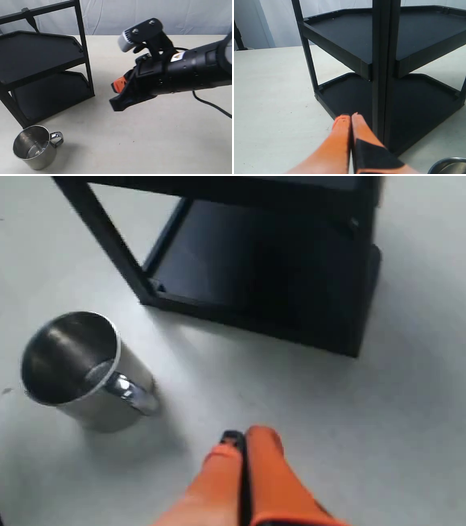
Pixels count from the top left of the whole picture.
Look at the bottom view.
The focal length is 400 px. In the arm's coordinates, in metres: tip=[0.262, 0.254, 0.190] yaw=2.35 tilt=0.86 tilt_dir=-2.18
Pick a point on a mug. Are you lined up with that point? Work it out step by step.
Mug: at (76, 370)
Where the gripper would land, going straight down: (297, 523)
Offset right in the image ≈ -0.200 m
Offset up in the image ≈ 0.133 m
Image right, in the arm's axes = (cos(yaw), sin(yaw)) = (cos(2.35), sin(2.35)) = (-0.703, 0.711)
Image up, in the arm's axes = (-sin(yaw), cos(yaw)) = (-0.711, -0.703)
Move = offset right · image right + offset up · image up = -0.200 · (-0.703, 0.711) + 0.133 · (-0.711, -0.703) = (0.046, -0.236) m
New position = tip + move = (0.262, 0.254) + (0.046, -0.236) = (0.308, 0.018) m
Length of the move = √(0.046² + (-0.236)²) = 0.240 m
Lined up (within 0.02 m)? 0.240 ≥ 0.02, so no
